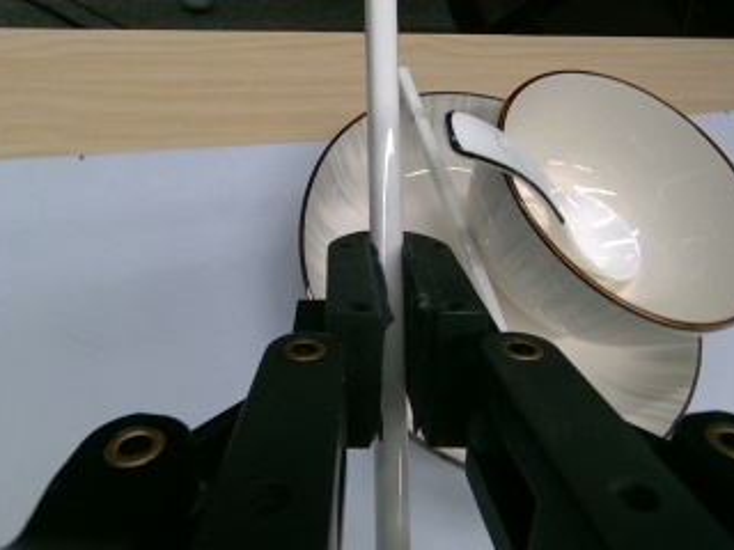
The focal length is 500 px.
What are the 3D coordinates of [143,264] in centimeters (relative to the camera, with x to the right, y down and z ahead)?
(-9.1, -0.4, 19.9)

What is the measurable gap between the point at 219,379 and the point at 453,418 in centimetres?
12.6

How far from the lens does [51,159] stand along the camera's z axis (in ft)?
0.687

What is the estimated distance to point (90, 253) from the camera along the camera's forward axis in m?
0.195

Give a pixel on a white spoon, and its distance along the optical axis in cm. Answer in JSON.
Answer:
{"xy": [553, 207], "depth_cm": 18.6}

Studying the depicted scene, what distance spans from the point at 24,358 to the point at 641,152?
0.853 ft

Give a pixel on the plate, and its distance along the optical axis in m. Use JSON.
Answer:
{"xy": [336, 216], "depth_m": 0.216}

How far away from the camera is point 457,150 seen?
151 mm

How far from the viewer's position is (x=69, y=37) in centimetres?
26.4

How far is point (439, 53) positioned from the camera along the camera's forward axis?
327 millimetres

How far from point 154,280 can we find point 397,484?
0.144 meters

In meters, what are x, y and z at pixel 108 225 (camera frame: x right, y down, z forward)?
(-0.107, -0.021, 0.202)

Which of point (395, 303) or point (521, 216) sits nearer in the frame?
point (395, 303)

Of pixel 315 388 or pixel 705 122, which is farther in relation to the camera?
pixel 705 122

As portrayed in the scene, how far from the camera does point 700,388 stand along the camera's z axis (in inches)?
9.63

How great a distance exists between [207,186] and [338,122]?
3.94 inches

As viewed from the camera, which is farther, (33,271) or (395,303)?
(33,271)

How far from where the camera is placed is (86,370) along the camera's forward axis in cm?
17.5

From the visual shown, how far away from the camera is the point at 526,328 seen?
225mm
